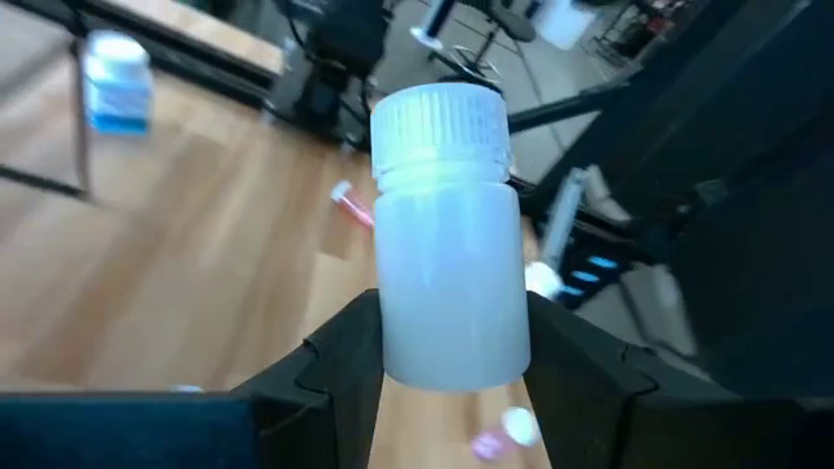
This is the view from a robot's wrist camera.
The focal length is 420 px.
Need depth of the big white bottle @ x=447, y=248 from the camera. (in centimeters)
Roughly 8.8 cm
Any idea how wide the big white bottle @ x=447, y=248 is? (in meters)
Roughly 0.033 m
